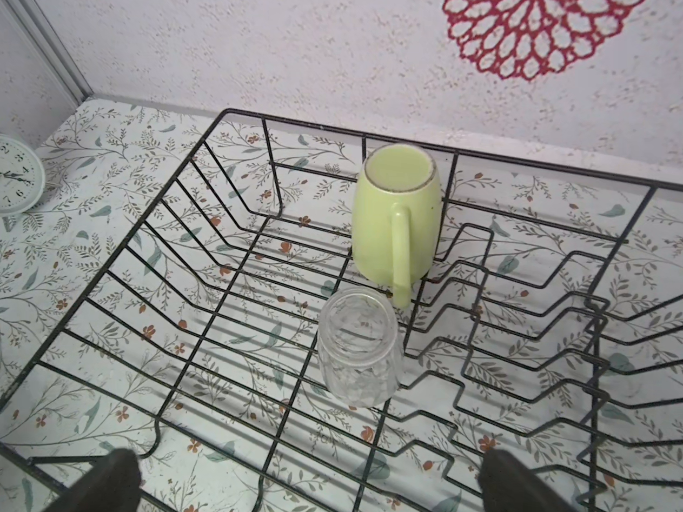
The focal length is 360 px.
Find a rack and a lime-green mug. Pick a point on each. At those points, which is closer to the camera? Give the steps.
Rack: at (598, 359), depth ≈ 31.7 cm
Lime-green mug: at (396, 210), depth ≈ 28.2 cm
Comparison: 28.2 < 31.7
Closer: lime-green mug
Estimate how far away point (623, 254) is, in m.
0.37
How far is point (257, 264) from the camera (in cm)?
43.0
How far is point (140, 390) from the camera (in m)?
0.37
